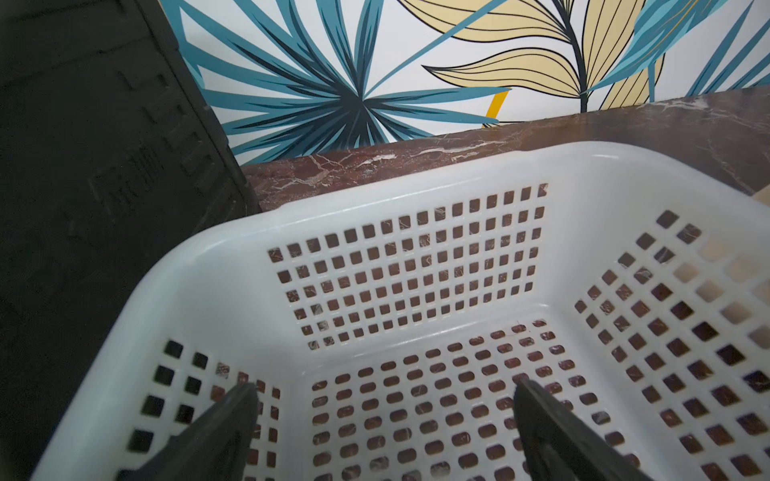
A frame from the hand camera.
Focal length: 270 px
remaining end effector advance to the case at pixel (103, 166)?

approximately 70 millimetres

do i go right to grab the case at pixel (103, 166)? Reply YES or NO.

NO

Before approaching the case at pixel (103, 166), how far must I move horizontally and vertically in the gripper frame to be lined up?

left by 137 millimetres and up by 59 millimetres

